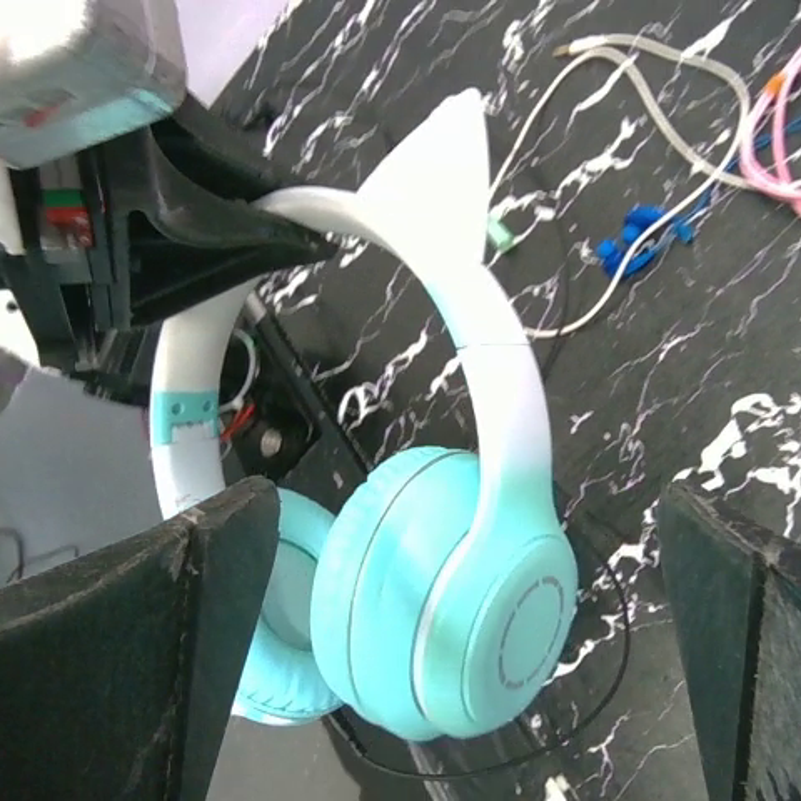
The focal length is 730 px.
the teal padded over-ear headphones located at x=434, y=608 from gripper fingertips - 2 inches
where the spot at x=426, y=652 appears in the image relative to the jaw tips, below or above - below
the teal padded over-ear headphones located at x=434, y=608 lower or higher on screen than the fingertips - lower
